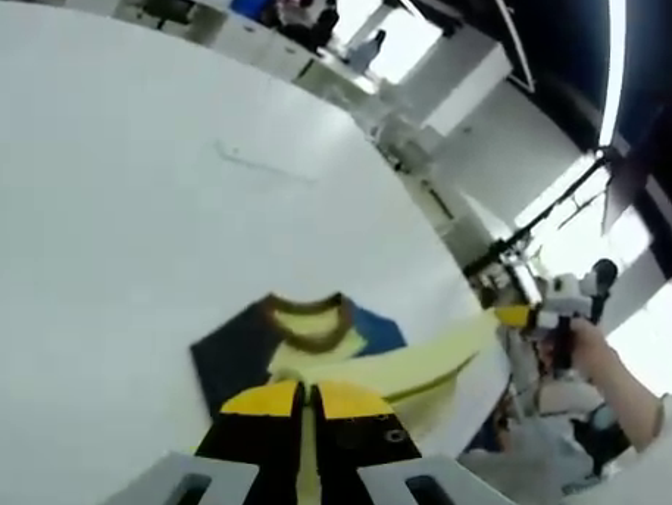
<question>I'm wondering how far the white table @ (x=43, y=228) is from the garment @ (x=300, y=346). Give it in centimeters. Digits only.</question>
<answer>30</answer>
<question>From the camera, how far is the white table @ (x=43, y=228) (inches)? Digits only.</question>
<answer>8</answer>
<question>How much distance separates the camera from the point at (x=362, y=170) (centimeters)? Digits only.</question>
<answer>89</answer>
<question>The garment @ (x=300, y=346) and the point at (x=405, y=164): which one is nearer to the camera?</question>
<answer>garment @ (x=300, y=346)</answer>
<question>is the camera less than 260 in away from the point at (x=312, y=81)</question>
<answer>Yes</answer>
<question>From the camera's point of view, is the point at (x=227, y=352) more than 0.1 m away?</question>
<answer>Yes</answer>
